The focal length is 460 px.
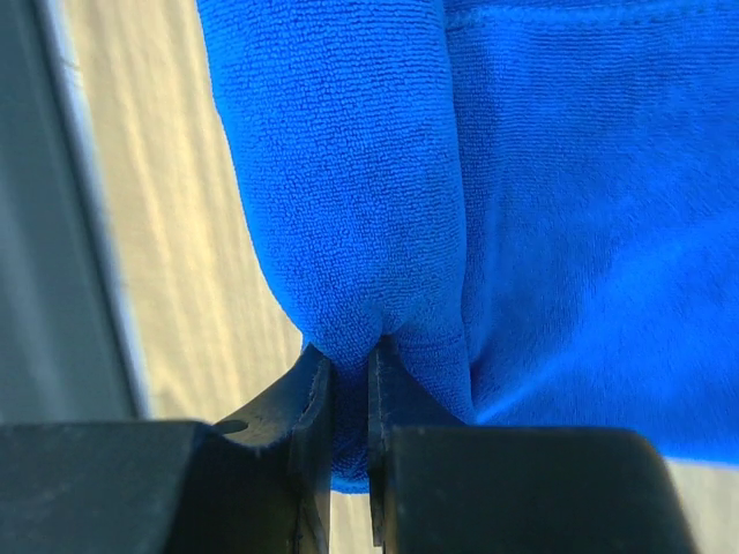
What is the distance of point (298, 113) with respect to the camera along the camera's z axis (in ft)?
0.334

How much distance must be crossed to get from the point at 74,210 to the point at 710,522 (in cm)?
30.1

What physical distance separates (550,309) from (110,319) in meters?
0.218

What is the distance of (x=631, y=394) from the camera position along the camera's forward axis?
0.148 metres

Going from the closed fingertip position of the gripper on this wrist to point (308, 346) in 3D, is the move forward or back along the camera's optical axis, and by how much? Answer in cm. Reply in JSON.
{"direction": "back", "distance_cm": 2.8}

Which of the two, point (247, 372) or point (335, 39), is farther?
point (247, 372)

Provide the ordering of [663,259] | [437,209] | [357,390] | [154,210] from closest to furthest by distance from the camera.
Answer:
[357,390], [437,209], [663,259], [154,210]

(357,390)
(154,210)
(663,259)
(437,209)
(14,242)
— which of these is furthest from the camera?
(14,242)

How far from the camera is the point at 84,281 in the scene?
0.779 ft

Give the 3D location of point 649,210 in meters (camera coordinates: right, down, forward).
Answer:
(0.081, -0.020, 0.131)

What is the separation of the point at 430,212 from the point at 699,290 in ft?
0.287

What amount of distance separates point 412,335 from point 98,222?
0.592 ft

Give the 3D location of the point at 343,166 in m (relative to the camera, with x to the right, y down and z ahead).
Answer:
(-0.007, -0.026, 0.105)

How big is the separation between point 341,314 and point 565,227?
7.5cm

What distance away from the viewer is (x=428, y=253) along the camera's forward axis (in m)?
0.117

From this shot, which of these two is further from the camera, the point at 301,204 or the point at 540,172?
the point at 540,172

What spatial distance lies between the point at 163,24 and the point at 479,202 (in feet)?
0.470

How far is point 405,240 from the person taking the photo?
114 mm

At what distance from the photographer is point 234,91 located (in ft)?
0.336

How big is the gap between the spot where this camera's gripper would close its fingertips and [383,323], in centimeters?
3.1

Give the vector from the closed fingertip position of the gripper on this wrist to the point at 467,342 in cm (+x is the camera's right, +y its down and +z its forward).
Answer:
(3.7, 0.1, 0.1)

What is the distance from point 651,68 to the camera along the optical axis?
0.393ft

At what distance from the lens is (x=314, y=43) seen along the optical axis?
9.7cm

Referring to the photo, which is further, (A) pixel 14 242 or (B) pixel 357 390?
(A) pixel 14 242

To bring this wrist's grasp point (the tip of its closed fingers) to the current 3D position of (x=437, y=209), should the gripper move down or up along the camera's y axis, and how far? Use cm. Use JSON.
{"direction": "up", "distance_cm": 3.7}

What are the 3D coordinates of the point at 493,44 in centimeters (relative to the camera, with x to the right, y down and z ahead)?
(3.4, -6.5, 12.5)

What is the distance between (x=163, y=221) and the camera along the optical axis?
0.207 m
